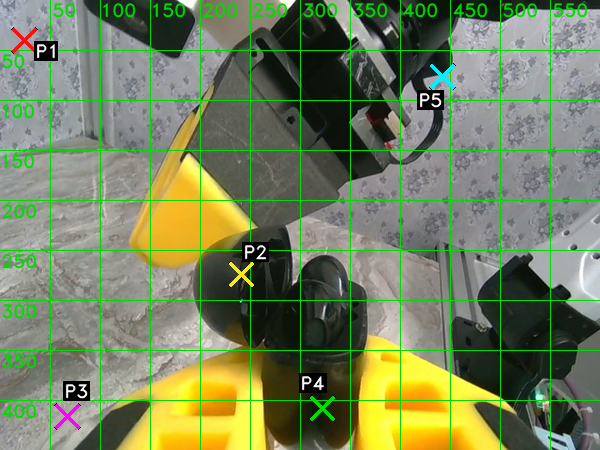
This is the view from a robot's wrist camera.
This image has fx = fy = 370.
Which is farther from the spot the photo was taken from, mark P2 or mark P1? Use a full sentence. Of mark P2 and mark P1, the one farther from the camera is mark P1.
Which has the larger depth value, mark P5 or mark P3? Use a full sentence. Between mark P5 and mark P3, the object deeper in the scene is mark P5.
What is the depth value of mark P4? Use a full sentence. The range from the camera to mark P4 is 65 mm.
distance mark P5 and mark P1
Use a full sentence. The segment joining mark P5 and mark P1 has a length of 670 mm.
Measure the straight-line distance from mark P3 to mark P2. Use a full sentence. The distance from mark P3 to mark P2 is 306 mm.
